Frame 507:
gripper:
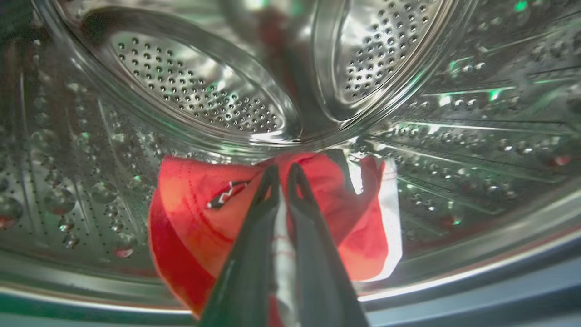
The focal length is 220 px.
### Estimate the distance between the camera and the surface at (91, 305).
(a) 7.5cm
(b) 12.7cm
(b) 12.7cm

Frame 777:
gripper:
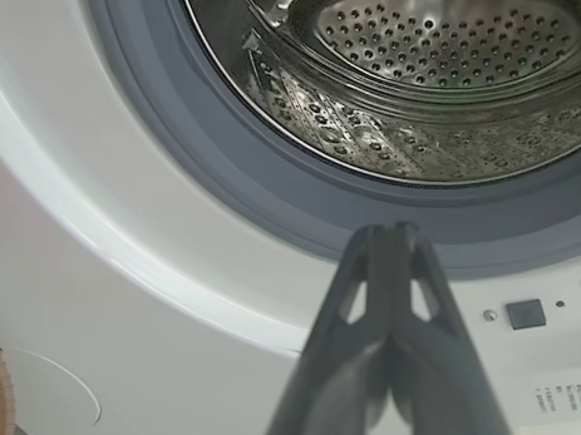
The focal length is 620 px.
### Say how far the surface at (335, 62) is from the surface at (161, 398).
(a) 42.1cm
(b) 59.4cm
(a) 42.1cm

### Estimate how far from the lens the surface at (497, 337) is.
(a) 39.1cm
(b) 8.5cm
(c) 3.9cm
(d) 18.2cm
(a) 39.1cm

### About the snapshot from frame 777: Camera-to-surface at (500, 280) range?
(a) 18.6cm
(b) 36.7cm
(b) 36.7cm

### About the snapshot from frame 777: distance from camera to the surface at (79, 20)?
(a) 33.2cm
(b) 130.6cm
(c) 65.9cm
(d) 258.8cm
(a) 33.2cm

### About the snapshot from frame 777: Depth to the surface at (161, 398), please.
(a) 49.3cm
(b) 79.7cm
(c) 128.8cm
(a) 49.3cm

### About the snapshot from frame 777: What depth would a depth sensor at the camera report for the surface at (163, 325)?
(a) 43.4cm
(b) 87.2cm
(a) 43.4cm

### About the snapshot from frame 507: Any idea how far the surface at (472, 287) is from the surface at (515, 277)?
2.7cm.

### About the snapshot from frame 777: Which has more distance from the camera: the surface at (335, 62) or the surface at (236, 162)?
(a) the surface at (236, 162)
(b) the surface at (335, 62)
(b) the surface at (335, 62)

